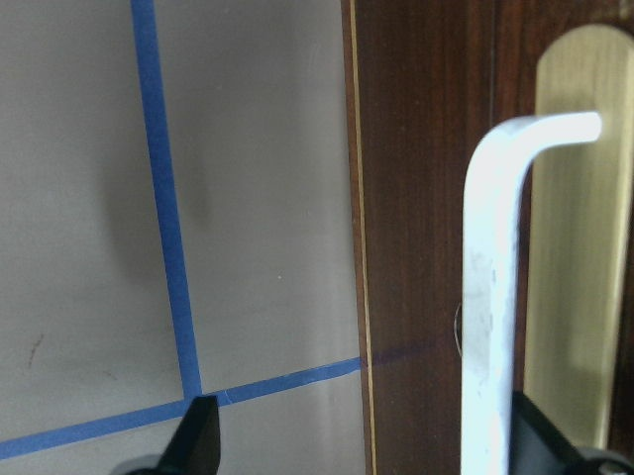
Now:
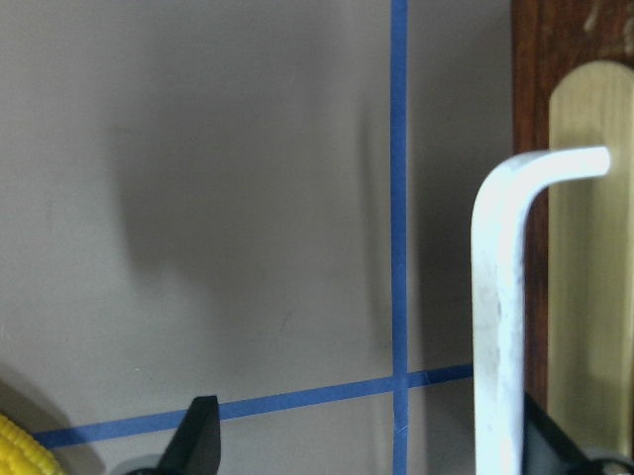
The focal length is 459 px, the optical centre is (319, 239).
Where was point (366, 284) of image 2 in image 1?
[134, 302]
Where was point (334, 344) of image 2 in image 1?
[102, 372]
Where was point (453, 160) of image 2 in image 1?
[232, 154]
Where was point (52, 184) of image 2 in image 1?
out of view
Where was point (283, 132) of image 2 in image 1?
out of view
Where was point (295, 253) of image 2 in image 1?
[33, 274]
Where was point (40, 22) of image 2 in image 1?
out of view
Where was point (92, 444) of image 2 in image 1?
out of view
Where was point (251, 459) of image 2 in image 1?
out of view
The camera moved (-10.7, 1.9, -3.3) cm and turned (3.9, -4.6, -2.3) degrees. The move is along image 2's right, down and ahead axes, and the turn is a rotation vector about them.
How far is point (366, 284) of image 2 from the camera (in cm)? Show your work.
Match in image 1: (134, 302)
Lens distortion: small
With the camera's turn undone = (134, 302) rotated by (-3.9, 4.6, 2.3) degrees = (171, 325)
Shift in x = 171 - 366 = -195 px
Pixels from centre = 171 - 319 = -148 px
Depth = (focal length × move right - pixels from centre × move ahead) / shift = (459 × (-10.7) - (-148) × (-3.3)) / (-195) = (-4911.3 - 488.4) / (-195) = -5399.7 / (-195) = 27.7 cm
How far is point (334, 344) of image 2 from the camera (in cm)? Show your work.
Match in image 1: (102, 372)
Lens distortion: small
With the camera's turn undone = (102, 372) rotated by (-3.9, 4.6, 2.3) degrees = (136, 393)
Shift in x = 136 - 334 = -198 px
Pixels from centre = 136 - 319 = -183 px
Depth = (focal length × move right - pixels from centre × move ahead) / shift = (459 × (-10.7) - (-183) × (-3.3)) / (-198) = (-4911.3 - 603.9) / (-198) = -5515.2 / (-198) = 27.9 cm
